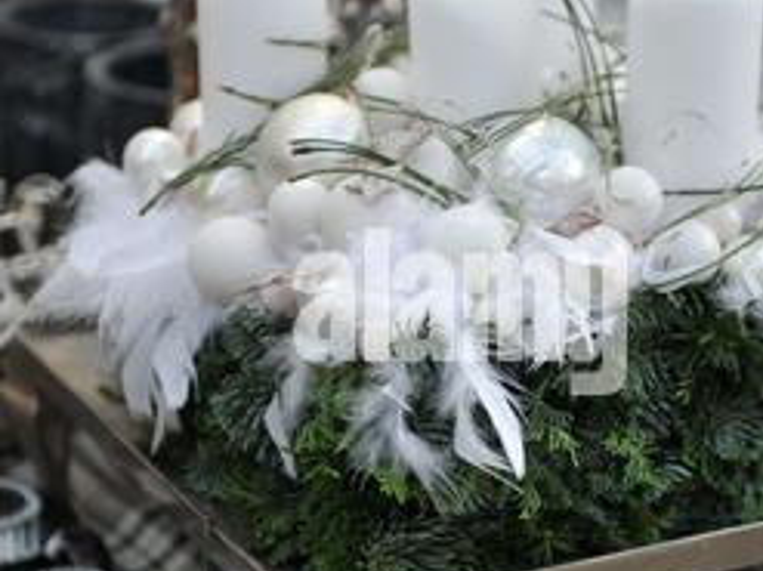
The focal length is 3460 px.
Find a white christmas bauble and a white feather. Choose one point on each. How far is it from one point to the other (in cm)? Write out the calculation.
White christmas bauble: pixel (548, 171), depth: about 170.1 cm
White feather: pixel (492, 402), depth: about 163.8 cm
Gap in the image plane: about 11.6 cm
Depth gap = 170.1 - 163.8 = 6.3 cm
Distance = sqrt(gap in the image plane^2 + depth gap^2) = sqrt(11.6^2 + 6.3^2) = 13.2 cm
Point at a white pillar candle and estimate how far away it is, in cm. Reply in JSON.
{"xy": [693, 72], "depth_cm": 174.8}
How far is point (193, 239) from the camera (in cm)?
175.0
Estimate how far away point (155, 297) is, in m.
1.76
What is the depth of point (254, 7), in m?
1.78
